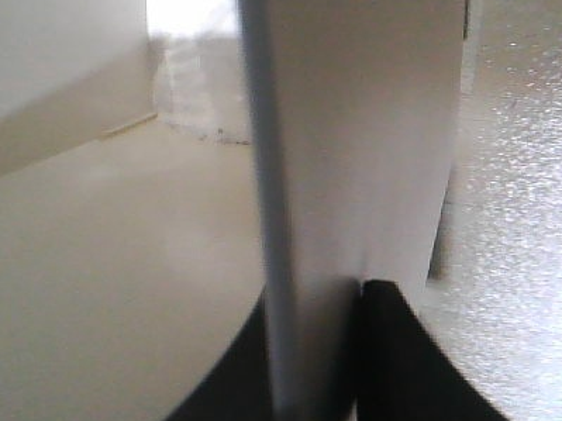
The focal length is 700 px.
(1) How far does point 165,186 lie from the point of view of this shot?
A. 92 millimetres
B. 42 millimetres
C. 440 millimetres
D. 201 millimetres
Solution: C.
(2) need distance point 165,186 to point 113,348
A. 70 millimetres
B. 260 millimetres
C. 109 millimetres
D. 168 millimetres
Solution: D.
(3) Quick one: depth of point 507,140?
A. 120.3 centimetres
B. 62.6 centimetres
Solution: B.
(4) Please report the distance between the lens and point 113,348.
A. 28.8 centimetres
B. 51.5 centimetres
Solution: A.
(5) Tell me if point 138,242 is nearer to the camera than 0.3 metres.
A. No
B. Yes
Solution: A.
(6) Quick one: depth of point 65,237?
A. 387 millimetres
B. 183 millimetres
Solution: A.
